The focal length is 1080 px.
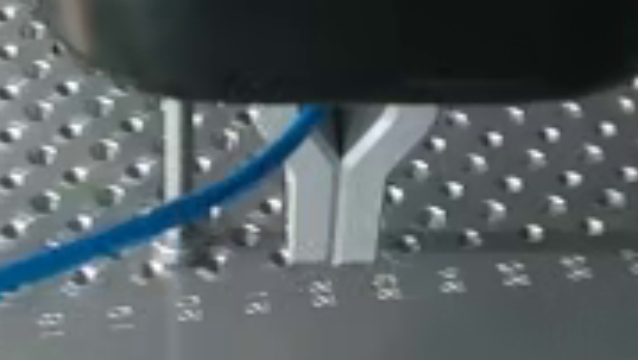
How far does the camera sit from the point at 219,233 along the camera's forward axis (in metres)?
0.332

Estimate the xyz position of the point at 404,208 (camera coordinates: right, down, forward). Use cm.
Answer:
(2.7, 0.9, 34.7)

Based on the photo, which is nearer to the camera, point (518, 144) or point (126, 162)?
point (126, 162)

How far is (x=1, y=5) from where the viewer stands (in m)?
0.390

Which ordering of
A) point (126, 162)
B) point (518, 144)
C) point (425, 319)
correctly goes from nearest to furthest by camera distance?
point (425, 319)
point (126, 162)
point (518, 144)

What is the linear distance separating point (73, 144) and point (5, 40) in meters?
0.057

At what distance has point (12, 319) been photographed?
0.999 ft

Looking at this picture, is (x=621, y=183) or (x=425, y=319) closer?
(x=425, y=319)

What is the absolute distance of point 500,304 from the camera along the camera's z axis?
32.6 cm

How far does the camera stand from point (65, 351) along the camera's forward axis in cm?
29.9

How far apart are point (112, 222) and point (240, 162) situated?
0.048 metres

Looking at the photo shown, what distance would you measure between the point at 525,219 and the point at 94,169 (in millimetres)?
139

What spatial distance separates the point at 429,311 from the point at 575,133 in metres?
0.095

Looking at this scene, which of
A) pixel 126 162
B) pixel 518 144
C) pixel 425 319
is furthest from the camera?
pixel 518 144

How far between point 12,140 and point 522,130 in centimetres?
17.1

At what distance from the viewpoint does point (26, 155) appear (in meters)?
0.345

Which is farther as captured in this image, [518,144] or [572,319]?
[518,144]

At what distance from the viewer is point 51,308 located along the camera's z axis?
0.308m

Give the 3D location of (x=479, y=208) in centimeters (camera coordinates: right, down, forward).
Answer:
(5.1, 0.9, 35.0)

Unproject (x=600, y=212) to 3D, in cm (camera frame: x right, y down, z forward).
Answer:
(9.0, 1.0, 35.4)

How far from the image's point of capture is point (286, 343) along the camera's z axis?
12.16 inches

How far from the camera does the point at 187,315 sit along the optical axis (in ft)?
1.022

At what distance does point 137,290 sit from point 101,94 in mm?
82
